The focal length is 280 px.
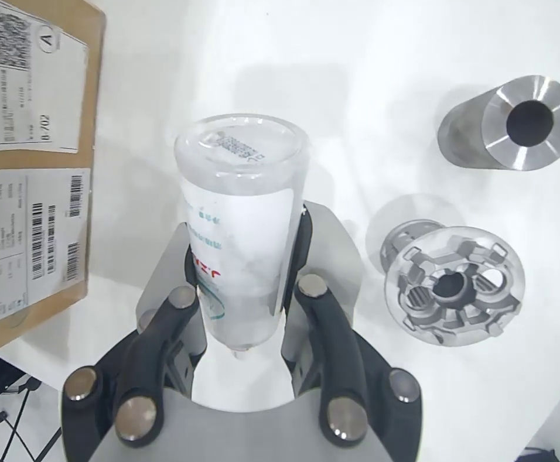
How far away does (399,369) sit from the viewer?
0.249 ft

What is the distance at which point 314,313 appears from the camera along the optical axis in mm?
83

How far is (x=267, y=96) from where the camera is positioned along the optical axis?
0.572 ft

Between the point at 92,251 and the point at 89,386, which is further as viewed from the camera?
the point at 92,251

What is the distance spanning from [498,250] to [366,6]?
5.75 inches

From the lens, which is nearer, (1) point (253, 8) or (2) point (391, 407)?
(2) point (391, 407)

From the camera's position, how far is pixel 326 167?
0.180 m

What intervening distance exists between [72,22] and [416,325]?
267 mm

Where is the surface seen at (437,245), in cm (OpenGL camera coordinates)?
(7.2, -0.7, -13.7)

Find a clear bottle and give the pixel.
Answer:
(239, 184)

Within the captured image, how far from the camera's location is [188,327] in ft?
0.271

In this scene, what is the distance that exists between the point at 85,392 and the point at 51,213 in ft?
0.567

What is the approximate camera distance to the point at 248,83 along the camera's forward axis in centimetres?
17.4

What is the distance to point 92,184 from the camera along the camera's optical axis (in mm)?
214

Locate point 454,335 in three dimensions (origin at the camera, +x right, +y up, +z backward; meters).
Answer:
(0.081, -0.050, -0.141)

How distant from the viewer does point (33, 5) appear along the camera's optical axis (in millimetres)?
127

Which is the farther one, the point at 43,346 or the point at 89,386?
the point at 43,346

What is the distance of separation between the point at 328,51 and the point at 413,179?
0.301ft
